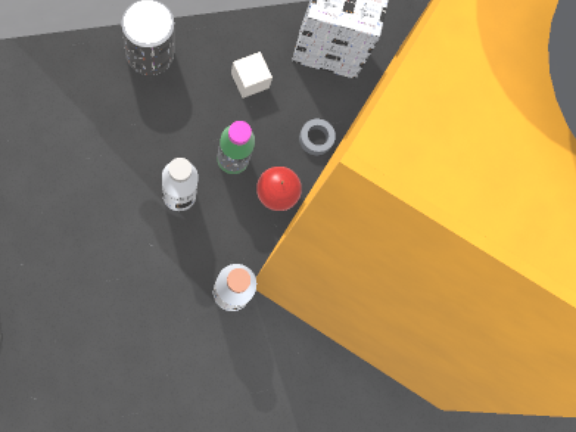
The surface at (279, 168) to the bottle at (236, 148), how far?
(a) 15.5 centimeters
(b) 8.6 centimeters
(b)

Is it the case that the block at (251, 74) lies farther from the camera than the surface at (401, 361)?
(a) No
(b) Yes
(b)

Tell me whether the surface at (488, 115) is closer to the camera than the bottle at (236, 148).
(a) No
(b) Yes
(b)

Report the depth value at the surface at (233, 173).
(a) 116.4 centimeters
(b) 253.1 centimeters
(a)

Which is the closer of the two, the can at (148, 37) or the surface at (292, 241)?
(a) the can at (148, 37)
(b) the surface at (292, 241)
(b)

Distance of the block at (251, 74) relative to the surface at (233, 173)?
(a) 14.8 centimeters
(b) 8.6 centimeters
(a)

